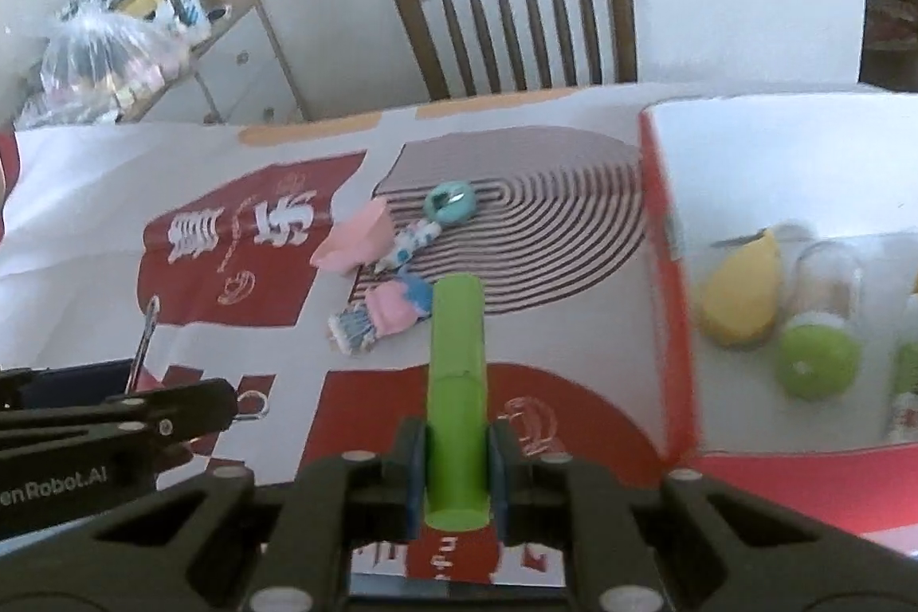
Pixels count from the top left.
Question: Down or up in the picture: which way must the green lid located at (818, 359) go to end up at the box located at (907, 179)?
[A] up
[B] down
Answer: A

Question: in the picture, is the box located at (907, 179) down or up relative to the green tube?
[A] up
[B] down
Answer: A

Question: From where the camera sits, is the green tube farther or closer than the box located at (907, 179)?
[A] farther
[B] closer
Answer: B

Question: To reach the box located at (907, 179), does the green tube need to go left or right, judging by the image?
[A] right
[B] left
Answer: A

Question: Which way must the green lid move to reach the green tube, left or right?
[A] left
[B] right
Answer: A

